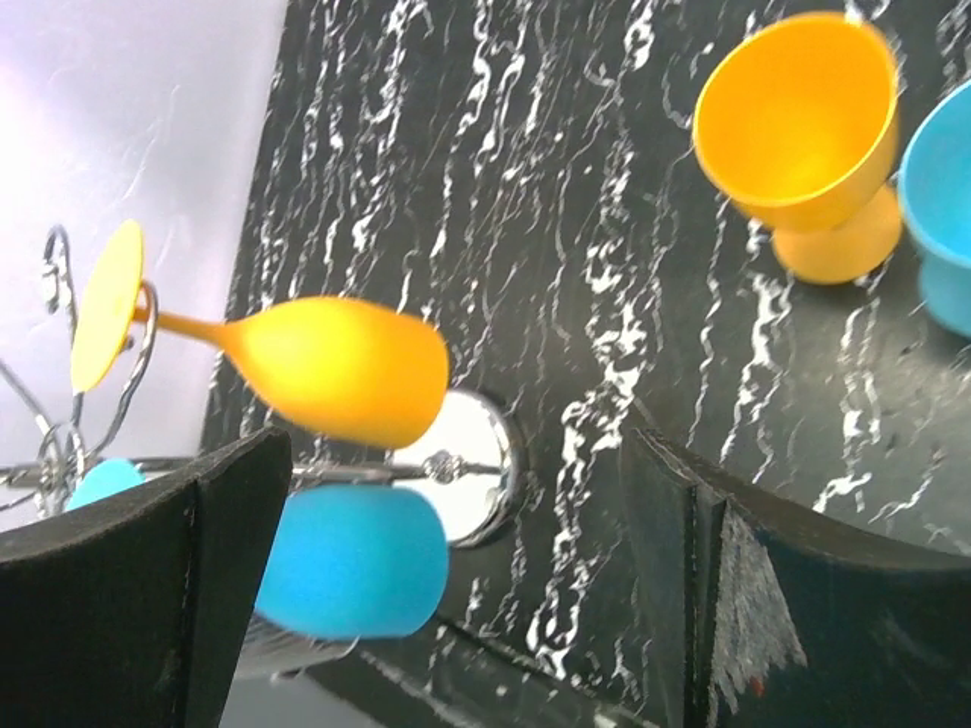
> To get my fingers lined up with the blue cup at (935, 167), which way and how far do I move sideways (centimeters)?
right 19.3
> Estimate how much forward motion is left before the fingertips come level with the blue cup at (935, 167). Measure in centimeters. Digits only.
13.1
